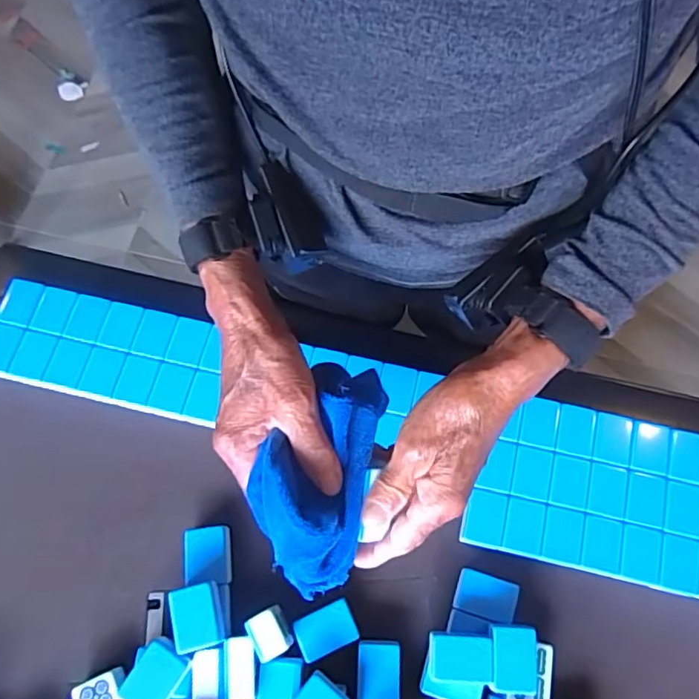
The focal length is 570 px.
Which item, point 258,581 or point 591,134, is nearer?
point 591,134

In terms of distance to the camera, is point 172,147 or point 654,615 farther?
point 654,615

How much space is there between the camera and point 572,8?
0.693 ft

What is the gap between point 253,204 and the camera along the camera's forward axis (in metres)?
0.38

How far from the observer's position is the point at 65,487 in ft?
1.98

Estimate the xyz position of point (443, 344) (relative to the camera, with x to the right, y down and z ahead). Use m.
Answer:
(0.130, -0.005, 0.782)

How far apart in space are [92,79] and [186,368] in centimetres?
164.6

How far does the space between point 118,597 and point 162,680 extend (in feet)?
0.33

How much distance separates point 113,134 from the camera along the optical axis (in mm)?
1773

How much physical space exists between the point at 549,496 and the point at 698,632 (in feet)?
0.63

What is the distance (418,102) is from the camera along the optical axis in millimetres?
293

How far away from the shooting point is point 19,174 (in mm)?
1770

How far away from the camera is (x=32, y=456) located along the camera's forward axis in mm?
613

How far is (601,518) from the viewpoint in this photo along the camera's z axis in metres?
0.54

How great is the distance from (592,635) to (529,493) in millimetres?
148

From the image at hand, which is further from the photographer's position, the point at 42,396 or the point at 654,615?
the point at 42,396

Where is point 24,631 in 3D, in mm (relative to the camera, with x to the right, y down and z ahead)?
(-307, 269, 546)

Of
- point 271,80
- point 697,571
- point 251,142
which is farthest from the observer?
point 697,571

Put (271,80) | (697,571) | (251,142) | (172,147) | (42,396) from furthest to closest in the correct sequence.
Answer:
(42,396)
(697,571)
(251,142)
(172,147)
(271,80)

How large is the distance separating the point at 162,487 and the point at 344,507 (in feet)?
0.99

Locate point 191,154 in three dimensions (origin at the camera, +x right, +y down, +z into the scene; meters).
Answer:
(-0.101, -0.124, 0.380)

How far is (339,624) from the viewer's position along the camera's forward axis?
511 millimetres

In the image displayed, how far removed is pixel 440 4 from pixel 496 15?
0.070 feet
